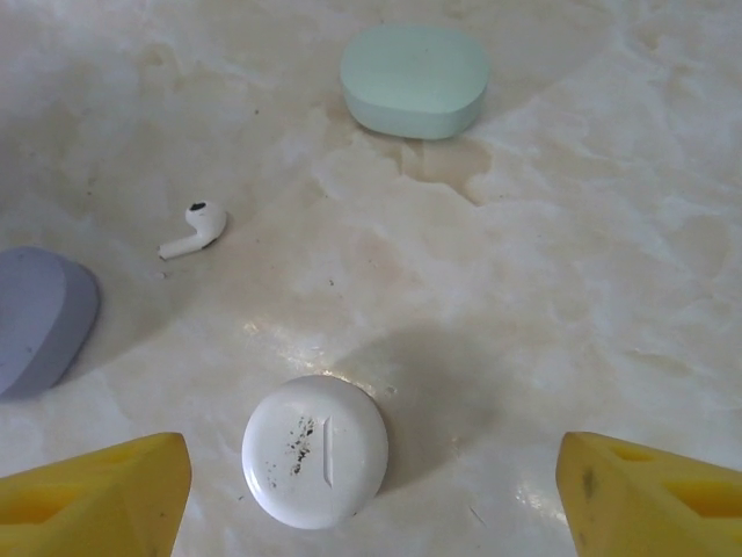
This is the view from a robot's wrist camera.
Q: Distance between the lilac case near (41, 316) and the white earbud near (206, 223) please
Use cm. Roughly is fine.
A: ~7cm
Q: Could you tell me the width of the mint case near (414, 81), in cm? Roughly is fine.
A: It measures about 6cm.
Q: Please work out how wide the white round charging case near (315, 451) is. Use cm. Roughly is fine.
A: I'd estimate 5cm.
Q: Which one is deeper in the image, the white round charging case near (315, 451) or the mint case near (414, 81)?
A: The mint case, I'd say.
